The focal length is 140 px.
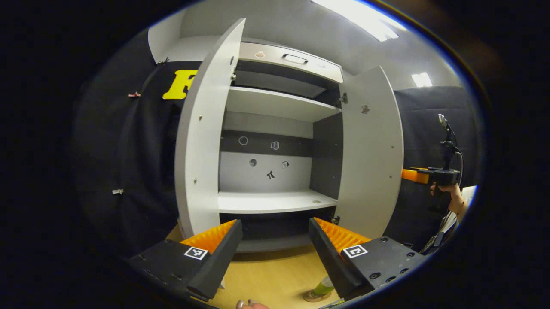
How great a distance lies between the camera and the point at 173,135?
0.670 metres

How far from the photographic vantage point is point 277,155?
0.736 m

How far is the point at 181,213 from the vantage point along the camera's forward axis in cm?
13.0

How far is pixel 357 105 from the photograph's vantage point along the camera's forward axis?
427mm

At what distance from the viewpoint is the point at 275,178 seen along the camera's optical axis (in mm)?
738

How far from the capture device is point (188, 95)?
131mm

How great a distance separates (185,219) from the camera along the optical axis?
131 millimetres

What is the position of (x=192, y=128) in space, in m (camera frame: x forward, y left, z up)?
(0.145, 0.101, 0.039)

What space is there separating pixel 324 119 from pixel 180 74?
102.7 centimetres

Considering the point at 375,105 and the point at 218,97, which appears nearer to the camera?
the point at 218,97

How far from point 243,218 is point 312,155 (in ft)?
1.894

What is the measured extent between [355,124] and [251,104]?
0.443m

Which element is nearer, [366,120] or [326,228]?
[326,228]

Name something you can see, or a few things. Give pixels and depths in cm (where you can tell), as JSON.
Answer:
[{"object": "yellow wooden tabletop", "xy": [275, 279]}, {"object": "round coaster", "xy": [315, 295]}, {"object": "cabinet", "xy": [275, 142], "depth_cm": 73.1}]

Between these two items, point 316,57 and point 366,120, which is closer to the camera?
point 366,120

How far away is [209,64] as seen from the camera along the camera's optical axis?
13.5 cm

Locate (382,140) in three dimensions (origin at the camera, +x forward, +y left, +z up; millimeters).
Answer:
(331, -336, 55)

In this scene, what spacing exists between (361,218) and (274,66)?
0.746 meters
